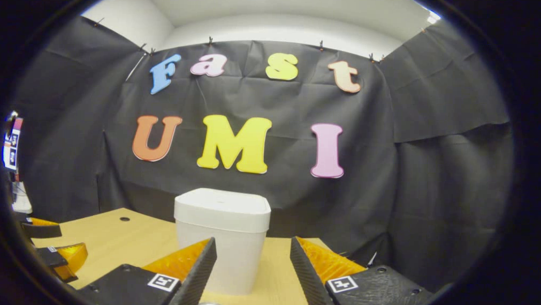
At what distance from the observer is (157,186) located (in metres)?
0.740

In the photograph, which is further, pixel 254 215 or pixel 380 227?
pixel 380 227

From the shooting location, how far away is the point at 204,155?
2.644 feet

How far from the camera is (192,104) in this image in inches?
33.62

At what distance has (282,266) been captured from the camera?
1.537 ft

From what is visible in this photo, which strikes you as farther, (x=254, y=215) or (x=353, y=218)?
(x=353, y=218)

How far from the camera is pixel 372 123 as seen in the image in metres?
0.809

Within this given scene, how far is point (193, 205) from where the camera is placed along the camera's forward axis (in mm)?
284

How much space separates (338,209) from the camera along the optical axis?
770 mm

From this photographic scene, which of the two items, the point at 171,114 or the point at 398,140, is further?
the point at 171,114

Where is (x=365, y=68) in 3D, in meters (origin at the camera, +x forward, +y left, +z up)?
(0.857, -0.624, 0.627)

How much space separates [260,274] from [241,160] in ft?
1.880

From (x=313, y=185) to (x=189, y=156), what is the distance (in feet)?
2.091

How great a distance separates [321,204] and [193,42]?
5.040 feet

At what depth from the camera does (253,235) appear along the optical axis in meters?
0.287

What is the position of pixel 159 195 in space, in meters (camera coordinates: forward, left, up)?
(0.734, 0.582, -0.247)

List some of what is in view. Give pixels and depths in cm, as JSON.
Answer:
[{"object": "bin", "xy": [229, 245], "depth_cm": 27.9}]

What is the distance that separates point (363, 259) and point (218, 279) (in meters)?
0.900
